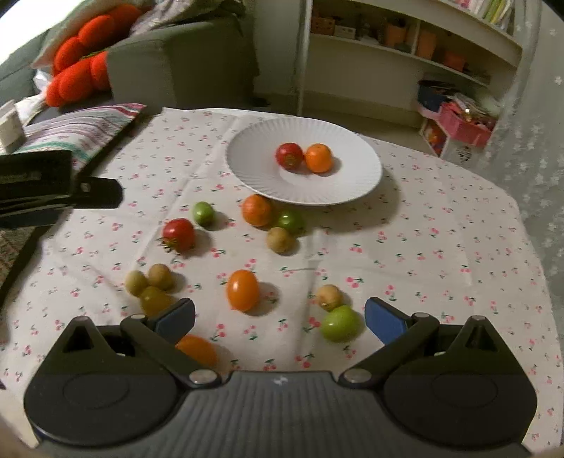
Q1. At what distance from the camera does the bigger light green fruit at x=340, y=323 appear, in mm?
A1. The depth is 216 millimetres.

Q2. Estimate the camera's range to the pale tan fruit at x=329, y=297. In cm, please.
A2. Approximately 23.5 centimetres.

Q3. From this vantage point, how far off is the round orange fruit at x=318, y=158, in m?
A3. Roughly 0.341 metres from the viewpoint.

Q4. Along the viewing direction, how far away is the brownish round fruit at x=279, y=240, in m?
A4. Depth: 0.270 metres.

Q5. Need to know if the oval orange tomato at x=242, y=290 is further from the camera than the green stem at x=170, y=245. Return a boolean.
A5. False

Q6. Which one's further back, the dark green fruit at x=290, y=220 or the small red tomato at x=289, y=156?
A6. The small red tomato is the more distant one.

